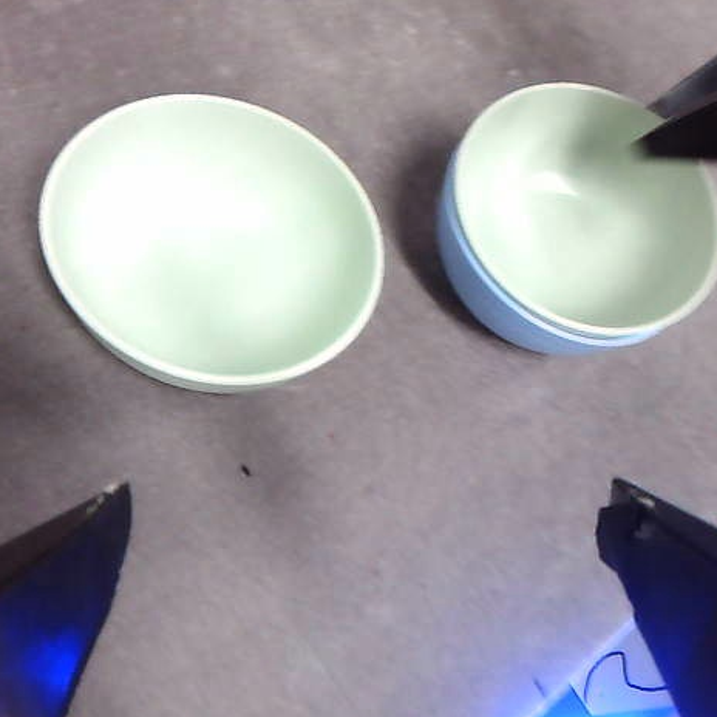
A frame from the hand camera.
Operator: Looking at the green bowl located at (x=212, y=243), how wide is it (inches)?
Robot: Around 5.4 inches, I'd say.
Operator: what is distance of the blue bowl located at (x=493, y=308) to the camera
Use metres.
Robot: The camera is 0.345 metres from the blue bowl located at (x=493, y=308).
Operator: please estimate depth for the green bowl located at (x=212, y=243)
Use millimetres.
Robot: Roughly 341 millimetres from the viewpoint.
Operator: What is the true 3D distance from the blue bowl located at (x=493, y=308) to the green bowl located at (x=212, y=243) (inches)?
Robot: Around 5.5 inches, point to point.
